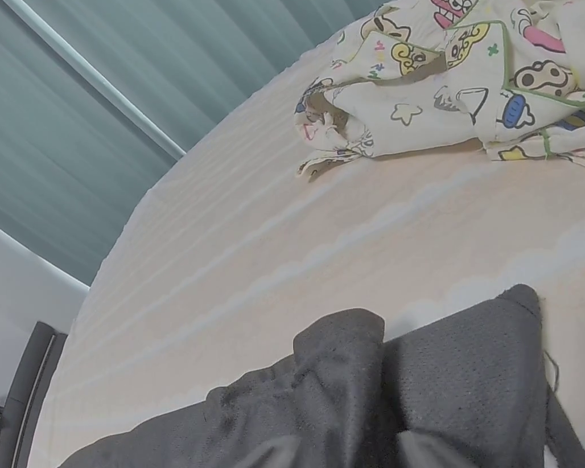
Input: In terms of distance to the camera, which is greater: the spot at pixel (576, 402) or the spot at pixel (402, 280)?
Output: the spot at pixel (402, 280)
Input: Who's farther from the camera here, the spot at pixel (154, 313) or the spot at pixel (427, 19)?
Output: the spot at pixel (154, 313)
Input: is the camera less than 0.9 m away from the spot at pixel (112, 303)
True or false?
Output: true
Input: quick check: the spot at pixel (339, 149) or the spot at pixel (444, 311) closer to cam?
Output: the spot at pixel (444, 311)
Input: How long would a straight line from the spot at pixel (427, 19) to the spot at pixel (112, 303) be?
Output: approx. 0.720 m
